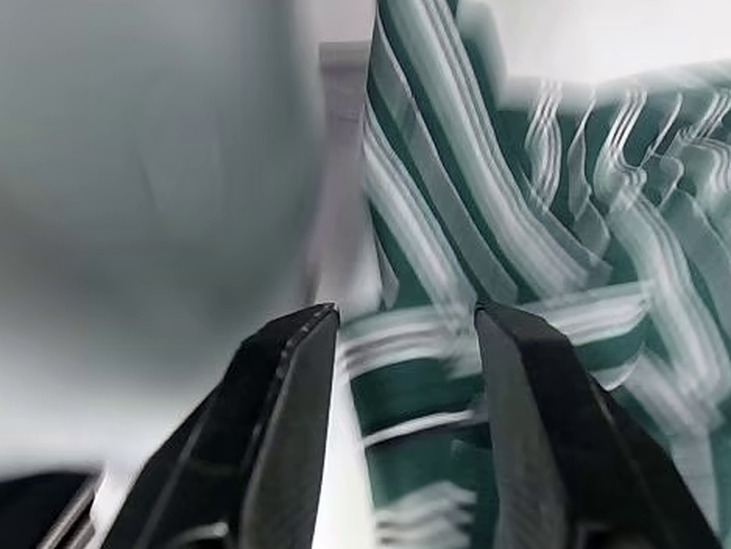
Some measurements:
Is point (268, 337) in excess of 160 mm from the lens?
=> no
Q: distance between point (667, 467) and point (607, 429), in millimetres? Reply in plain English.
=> A straight line from point (667, 467) to point (607, 429) would be 8 mm long.
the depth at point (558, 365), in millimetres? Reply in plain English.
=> The distance between the camera and point (558, 365) comes out to 66 mm.
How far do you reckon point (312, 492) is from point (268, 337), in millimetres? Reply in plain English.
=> The direct distance between point (312, 492) and point (268, 337) works out to 26 mm.
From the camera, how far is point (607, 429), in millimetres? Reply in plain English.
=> Judging by eye, point (607, 429) is 57 mm from the camera.
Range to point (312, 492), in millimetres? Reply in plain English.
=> From the viewpoint of this photo, point (312, 492) is 74 mm away.
